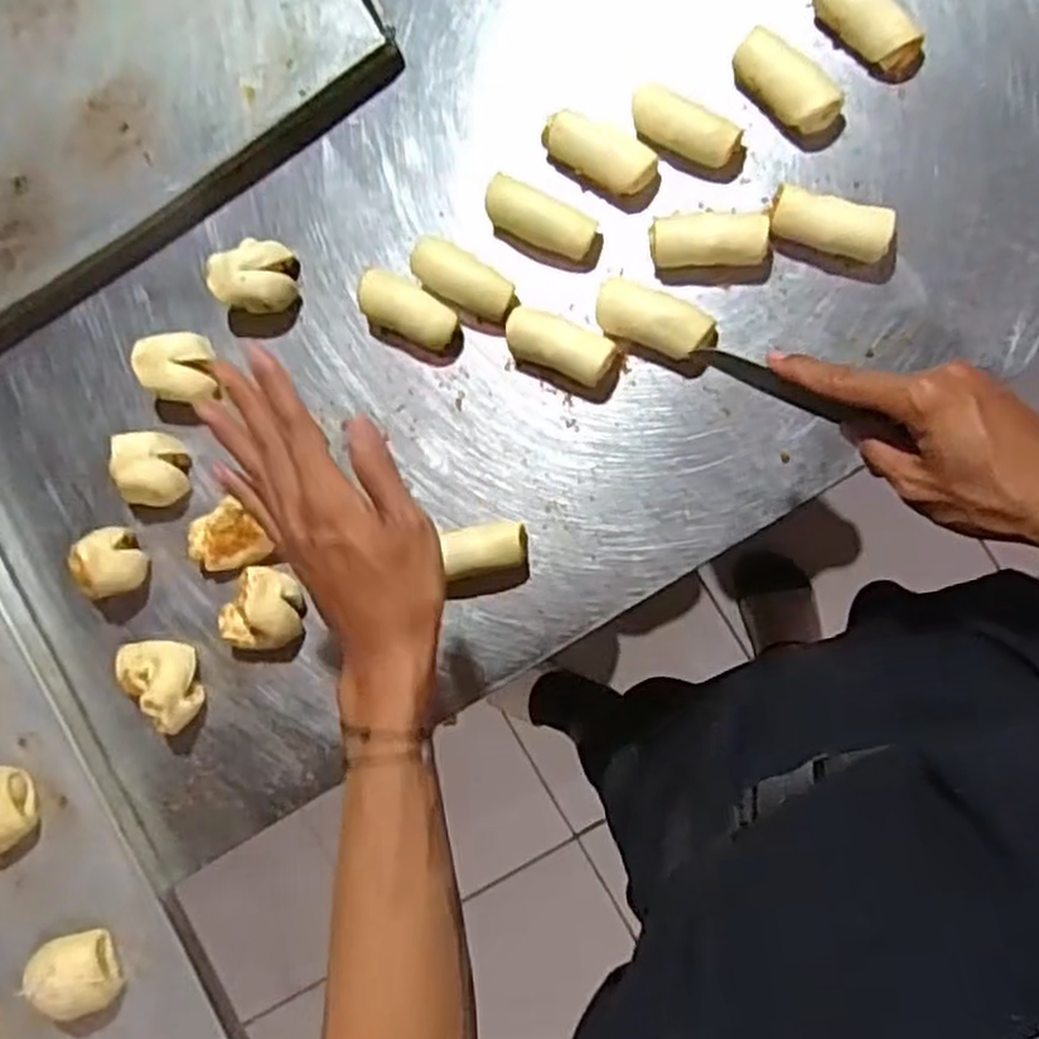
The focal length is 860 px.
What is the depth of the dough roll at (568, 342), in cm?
62.5
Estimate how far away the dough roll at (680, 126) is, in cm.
61.3
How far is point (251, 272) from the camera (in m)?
0.632
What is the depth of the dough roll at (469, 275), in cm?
63.9
